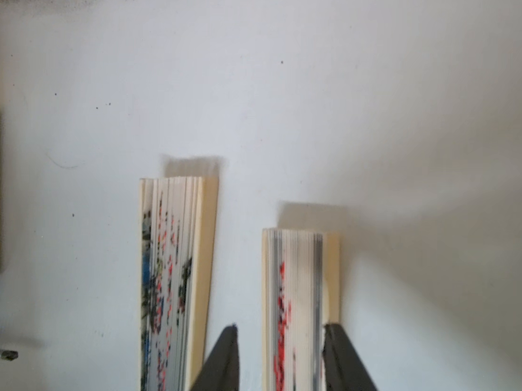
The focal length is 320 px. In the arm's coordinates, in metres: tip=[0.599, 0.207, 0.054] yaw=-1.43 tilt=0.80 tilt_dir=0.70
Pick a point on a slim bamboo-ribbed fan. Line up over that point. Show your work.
Slim bamboo-ribbed fan: at (300, 305)
Spot straight below the gripper: (316, 322)
Gap right in the picture ≈ -0.006 m
Gap up in the picture ≈ 0.005 m
Picture right, in the arm's axes = (cos(yaw), sin(yaw)) = (cos(-1.43), sin(-1.43)) = (0.140, -0.990)
Picture up, in the arm's axes = (-sin(yaw), cos(yaw)) = (0.990, 0.140)
Move = gap right · picture right + gap up · picture up = -0.006 · (0.140, -0.990) + 0.005 · (0.990, 0.140) = (0.004, 0.007) m
Target = tip + move = (0.599, 0.207) + (0.004, 0.007) = (0.603, 0.214) m
Distance to move = √(0.004² + 0.007²) = 0.008 m
Lined up to begin with (within 0.02 m)? 0.008 < 0.02, so yes
